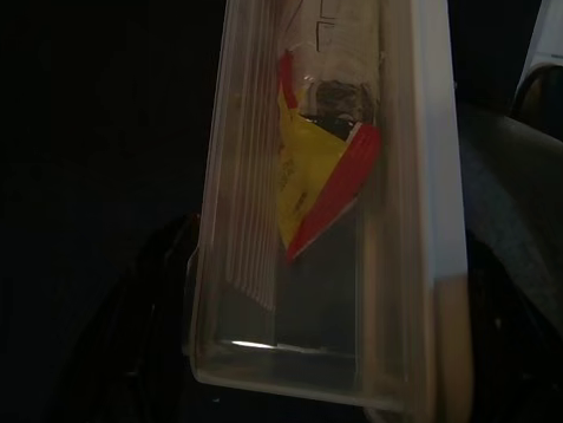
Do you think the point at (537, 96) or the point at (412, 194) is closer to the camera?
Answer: The point at (412, 194)
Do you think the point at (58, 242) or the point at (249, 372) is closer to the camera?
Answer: The point at (249, 372)
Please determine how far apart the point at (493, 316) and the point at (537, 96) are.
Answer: 60 centimetres
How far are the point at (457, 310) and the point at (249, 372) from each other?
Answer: 5 centimetres
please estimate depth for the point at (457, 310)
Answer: 9 centimetres
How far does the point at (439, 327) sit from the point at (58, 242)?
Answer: 42 centimetres
